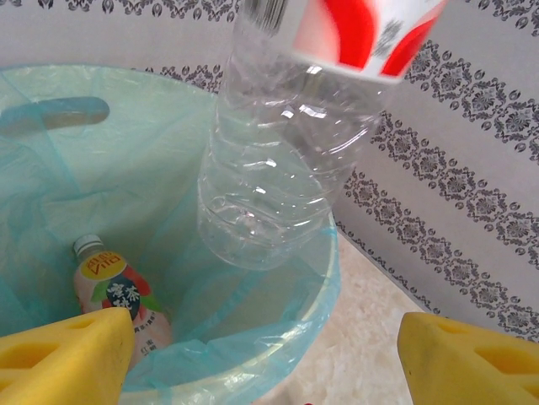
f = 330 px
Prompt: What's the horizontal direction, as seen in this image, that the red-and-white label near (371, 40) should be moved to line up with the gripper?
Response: left

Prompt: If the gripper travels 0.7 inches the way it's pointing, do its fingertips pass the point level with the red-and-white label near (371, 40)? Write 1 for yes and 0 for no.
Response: 0

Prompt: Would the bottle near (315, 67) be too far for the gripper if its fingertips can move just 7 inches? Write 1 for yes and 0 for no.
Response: 0

